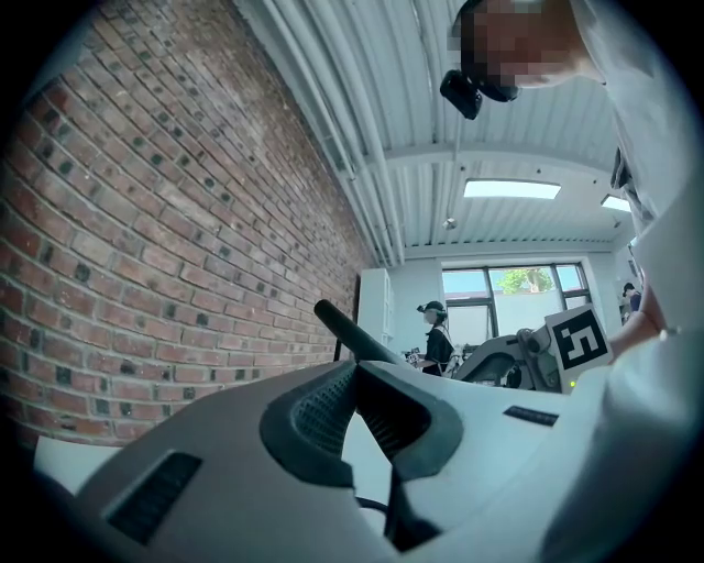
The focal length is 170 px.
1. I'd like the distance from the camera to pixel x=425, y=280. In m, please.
2.75 metres
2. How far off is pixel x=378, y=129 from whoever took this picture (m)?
1.22 metres
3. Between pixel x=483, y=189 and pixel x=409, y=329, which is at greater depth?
Pixel x=409, y=329
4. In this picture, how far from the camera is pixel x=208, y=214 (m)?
0.42 metres
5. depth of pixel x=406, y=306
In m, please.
2.69 metres
